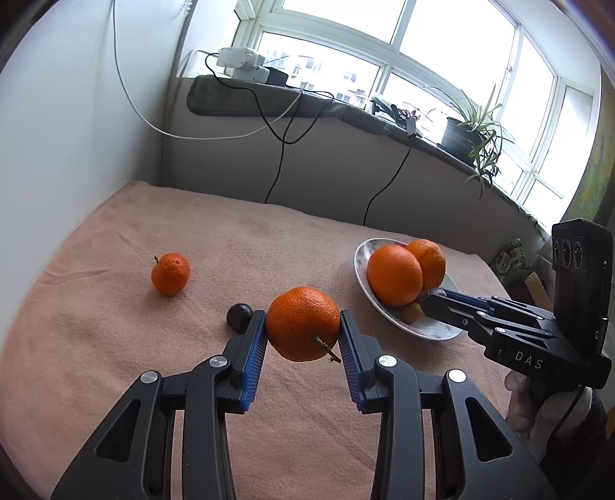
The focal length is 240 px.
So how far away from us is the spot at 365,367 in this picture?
2.9 in.
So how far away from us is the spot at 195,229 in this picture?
11.3 in.
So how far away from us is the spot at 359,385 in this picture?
2.8 in.
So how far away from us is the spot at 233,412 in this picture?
2.6 in.
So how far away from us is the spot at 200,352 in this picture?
6.8 in.
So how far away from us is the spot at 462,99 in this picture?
37.3 in.
